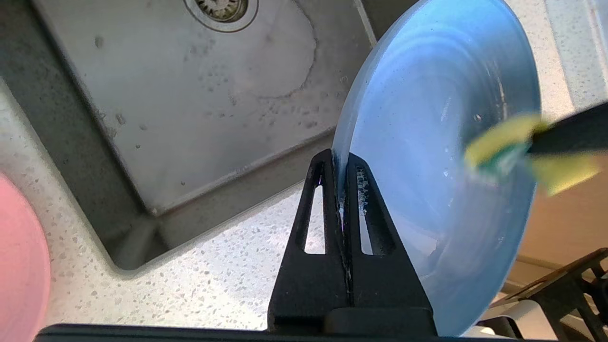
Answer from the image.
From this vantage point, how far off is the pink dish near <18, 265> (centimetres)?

21.6 cm

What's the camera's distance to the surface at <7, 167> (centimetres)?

21.6 cm

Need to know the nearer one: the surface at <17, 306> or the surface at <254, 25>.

The surface at <17, 306>

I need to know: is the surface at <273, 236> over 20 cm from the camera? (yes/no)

Yes

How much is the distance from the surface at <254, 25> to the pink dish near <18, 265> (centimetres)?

44.0 cm

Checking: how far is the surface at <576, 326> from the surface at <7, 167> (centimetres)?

71.1 cm

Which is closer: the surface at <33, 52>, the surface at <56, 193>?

The surface at <56, 193>

